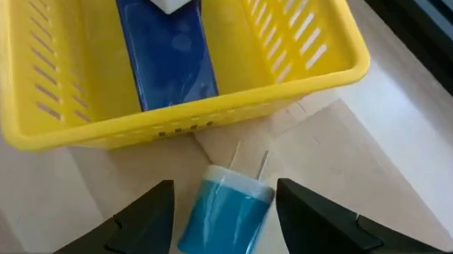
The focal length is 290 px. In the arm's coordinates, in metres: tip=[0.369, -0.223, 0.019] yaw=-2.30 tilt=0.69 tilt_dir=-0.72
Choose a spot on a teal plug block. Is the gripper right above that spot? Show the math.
Teal plug block: at (228, 222)
Going straight down, the gripper lands at: (233, 194)
Offset right in the picture ≈ -0.001 m
Offset up in the picture ≈ -0.011 m
Picture right, in the arm's axes = (cos(yaw), sin(yaw)) = (cos(-2.30), sin(-2.30)) = (-0.666, -0.746)
Picture up, in the arm's axes = (-sin(yaw), cos(yaw)) = (0.746, -0.666)
Move = offset right · picture right + offset up · picture up = -0.001 · (-0.666, -0.746) + (-0.011) · (0.746, -0.666) = (-0.008, 0.008) m
Goal = tip + move = (0.369, -0.223) + (-0.008, 0.008) = (0.361, -0.215) m
Length of the move = √((-0.008)² + 0.008²) = 0.011 m
Lined up (within 0.02 m)? 0.011 < 0.02, so yes
